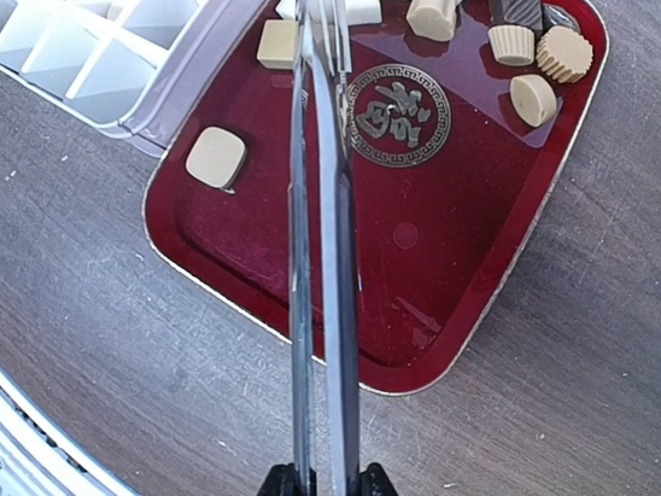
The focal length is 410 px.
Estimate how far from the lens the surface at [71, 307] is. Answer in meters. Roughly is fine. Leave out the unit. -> 0.21
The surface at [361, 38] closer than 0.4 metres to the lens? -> Yes
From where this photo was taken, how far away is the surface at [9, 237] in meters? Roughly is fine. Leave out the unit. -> 0.22
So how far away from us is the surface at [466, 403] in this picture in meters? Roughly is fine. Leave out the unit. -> 0.19
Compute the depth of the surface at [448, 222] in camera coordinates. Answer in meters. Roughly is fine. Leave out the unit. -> 0.19
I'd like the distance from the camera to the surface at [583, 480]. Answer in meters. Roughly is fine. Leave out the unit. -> 0.18
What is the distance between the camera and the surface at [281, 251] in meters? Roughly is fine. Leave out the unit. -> 0.20
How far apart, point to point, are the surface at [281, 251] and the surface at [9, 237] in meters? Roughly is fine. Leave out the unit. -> 0.19
